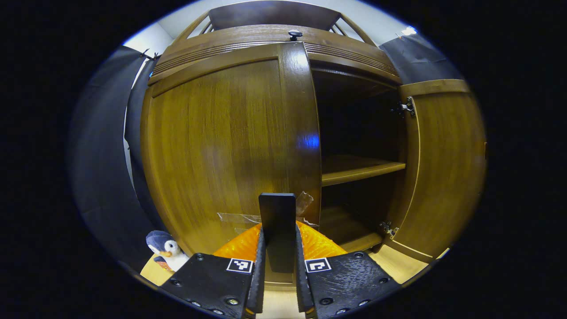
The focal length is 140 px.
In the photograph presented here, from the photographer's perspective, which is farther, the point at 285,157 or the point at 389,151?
the point at 389,151

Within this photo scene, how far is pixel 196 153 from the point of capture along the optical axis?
16.1cm

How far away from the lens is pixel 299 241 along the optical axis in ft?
0.30

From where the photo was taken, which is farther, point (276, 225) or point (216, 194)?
point (216, 194)

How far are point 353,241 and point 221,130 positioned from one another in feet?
1.48

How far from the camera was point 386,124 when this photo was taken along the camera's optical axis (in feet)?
0.95

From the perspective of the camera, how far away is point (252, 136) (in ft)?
0.51

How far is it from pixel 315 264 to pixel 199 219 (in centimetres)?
20.3

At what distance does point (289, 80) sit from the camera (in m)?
0.13

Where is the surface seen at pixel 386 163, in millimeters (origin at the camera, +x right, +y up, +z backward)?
(243, -7, -266)

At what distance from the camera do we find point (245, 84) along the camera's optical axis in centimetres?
14.0

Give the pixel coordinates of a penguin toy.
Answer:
(166, 253)

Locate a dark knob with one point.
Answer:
(294, 33)

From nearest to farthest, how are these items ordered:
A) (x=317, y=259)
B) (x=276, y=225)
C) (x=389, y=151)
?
(x=317, y=259) → (x=276, y=225) → (x=389, y=151)

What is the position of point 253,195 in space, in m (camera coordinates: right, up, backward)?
(-0.036, -0.048, -0.168)

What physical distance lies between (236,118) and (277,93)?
0.06 m

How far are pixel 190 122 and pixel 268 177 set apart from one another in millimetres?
132

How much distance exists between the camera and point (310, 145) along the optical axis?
0.499ft

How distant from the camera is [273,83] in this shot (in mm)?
136
